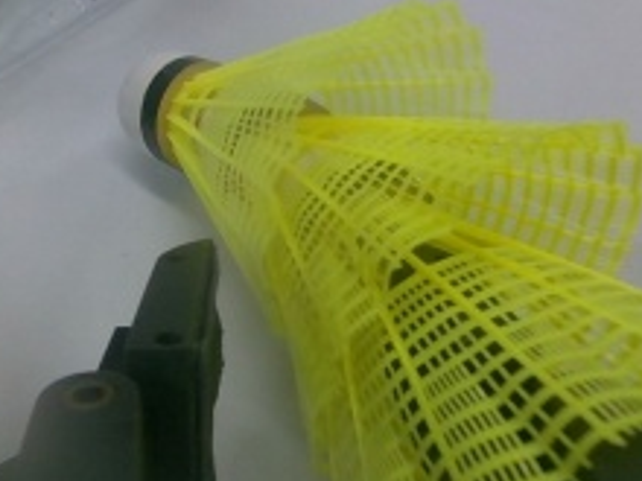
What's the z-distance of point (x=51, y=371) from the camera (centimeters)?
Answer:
12.2 centimeters
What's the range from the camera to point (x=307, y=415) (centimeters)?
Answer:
11.7 centimeters
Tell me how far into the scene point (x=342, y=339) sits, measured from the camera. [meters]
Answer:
0.087 meters
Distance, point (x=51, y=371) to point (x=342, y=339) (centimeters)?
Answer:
6.8 centimeters
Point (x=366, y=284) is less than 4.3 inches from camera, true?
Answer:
yes
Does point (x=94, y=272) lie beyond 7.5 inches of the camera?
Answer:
no
